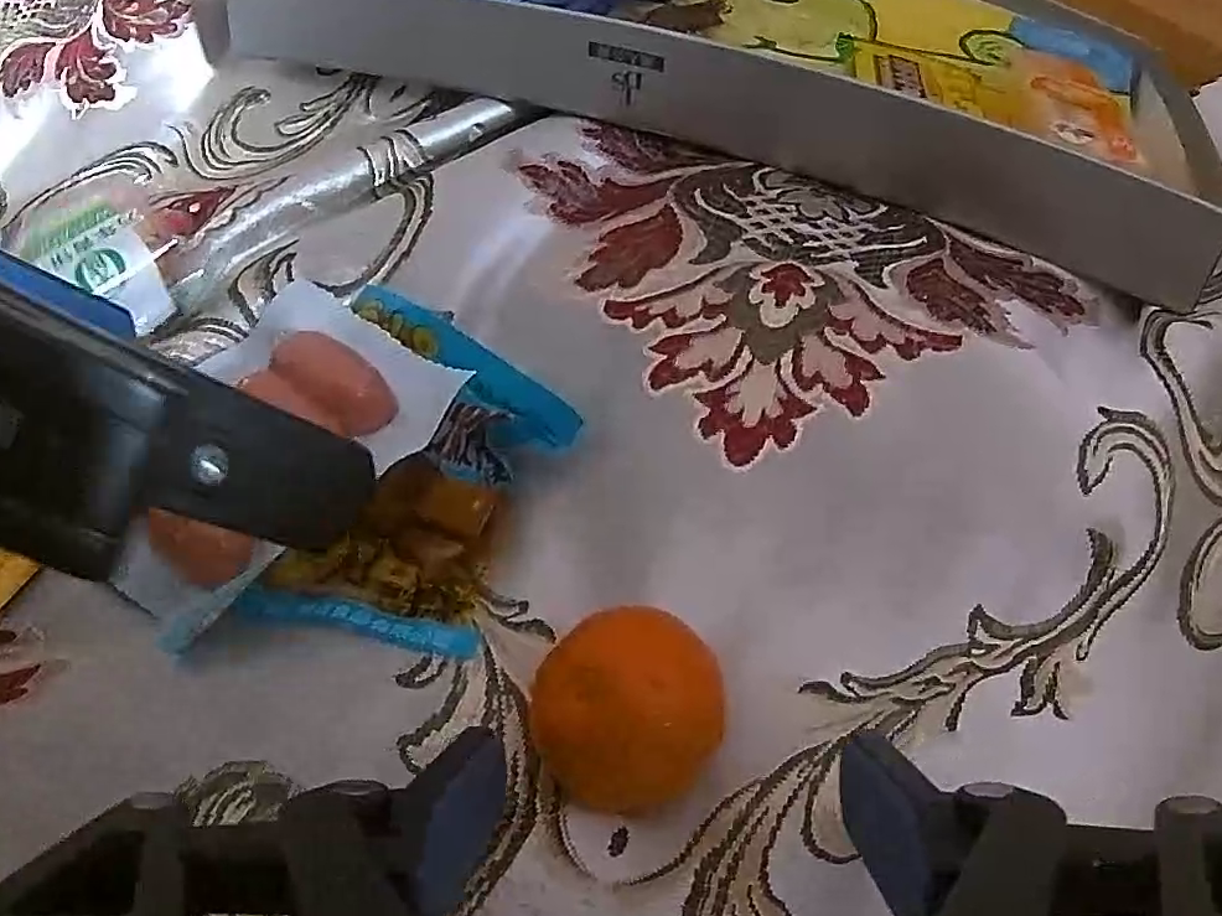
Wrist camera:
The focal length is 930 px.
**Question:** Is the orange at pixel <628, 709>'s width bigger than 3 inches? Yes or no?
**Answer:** No

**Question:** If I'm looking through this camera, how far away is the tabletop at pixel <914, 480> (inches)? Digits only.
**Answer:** 7.9

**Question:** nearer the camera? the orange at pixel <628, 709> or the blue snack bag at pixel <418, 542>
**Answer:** orange

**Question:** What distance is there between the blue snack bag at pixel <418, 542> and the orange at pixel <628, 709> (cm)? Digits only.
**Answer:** 7.5

